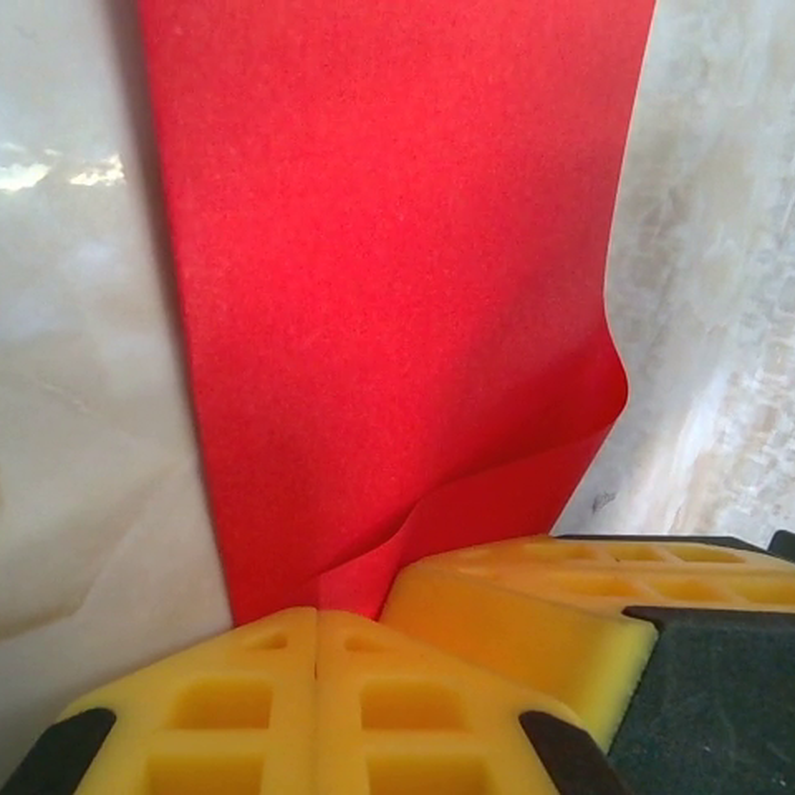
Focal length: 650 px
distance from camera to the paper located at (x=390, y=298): 9 centimetres.
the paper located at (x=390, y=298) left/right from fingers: 1 centimetre to the right.
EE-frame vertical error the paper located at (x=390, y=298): 5 centimetres up.
